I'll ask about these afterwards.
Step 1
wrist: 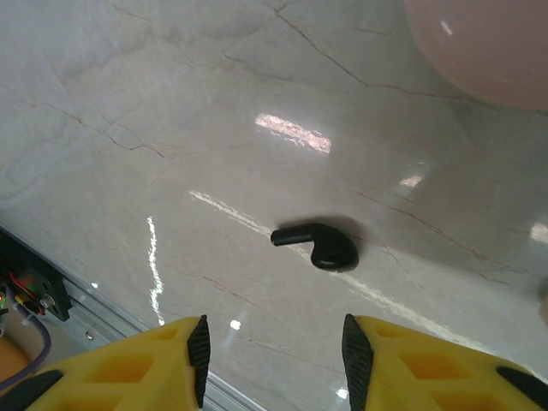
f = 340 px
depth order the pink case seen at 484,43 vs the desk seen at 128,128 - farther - the desk
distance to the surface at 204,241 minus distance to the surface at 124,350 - 0.085 m
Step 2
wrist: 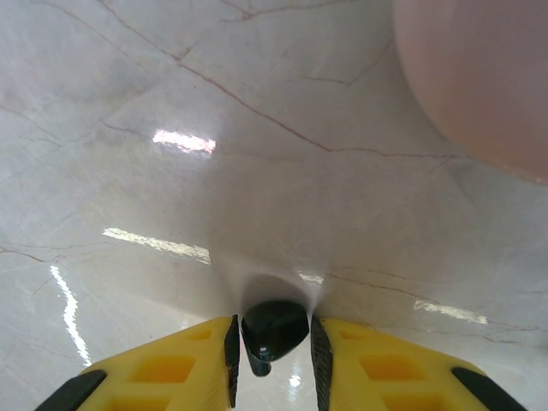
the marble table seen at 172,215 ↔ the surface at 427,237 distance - 0.055 m
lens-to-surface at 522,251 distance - 0.066 m
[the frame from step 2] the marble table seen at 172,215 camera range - 0.077 m
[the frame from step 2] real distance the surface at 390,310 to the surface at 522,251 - 0.031 m
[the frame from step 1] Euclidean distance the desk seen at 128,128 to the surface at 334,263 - 0.101 m
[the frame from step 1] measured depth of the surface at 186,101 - 0.118 m
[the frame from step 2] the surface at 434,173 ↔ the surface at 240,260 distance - 0.046 m
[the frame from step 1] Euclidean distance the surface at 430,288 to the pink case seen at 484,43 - 0.076 m
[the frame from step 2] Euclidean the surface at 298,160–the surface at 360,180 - 0.012 m
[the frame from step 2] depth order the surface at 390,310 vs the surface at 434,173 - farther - the surface at 390,310
